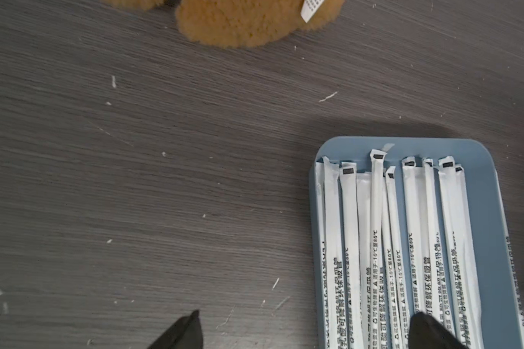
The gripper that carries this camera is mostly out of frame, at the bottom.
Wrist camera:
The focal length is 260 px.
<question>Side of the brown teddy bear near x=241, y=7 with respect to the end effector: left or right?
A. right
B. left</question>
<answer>B</answer>
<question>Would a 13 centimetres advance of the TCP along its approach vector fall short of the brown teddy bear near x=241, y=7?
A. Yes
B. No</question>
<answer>A</answer>
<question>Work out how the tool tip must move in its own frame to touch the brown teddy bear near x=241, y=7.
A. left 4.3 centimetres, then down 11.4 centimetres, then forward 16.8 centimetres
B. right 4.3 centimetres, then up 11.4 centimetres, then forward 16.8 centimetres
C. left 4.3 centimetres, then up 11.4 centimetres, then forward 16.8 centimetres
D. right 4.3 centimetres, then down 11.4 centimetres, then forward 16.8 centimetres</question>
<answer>C</answer>
